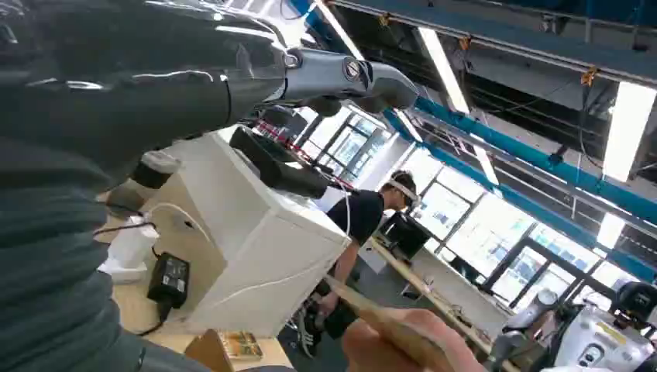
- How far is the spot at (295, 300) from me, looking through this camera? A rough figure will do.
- In this image, the depth of the spot at (295, 300) is roughly 59 cm.
